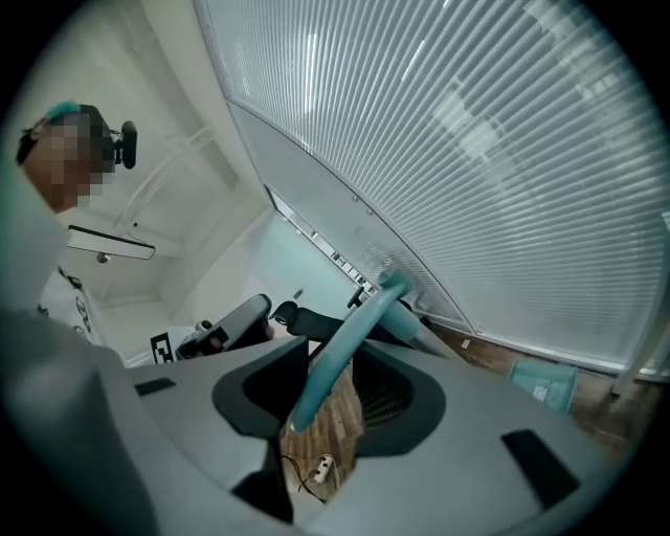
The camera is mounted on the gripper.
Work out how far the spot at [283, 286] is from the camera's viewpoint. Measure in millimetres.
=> around 2524 millimetres
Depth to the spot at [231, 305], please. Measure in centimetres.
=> around 237.8 centimetres
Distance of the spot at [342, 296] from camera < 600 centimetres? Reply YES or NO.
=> YES
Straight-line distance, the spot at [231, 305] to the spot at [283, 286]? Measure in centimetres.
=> around 97.8 centimetres
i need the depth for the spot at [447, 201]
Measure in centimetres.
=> around 42.8 centimetres
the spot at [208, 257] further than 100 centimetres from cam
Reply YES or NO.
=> YES
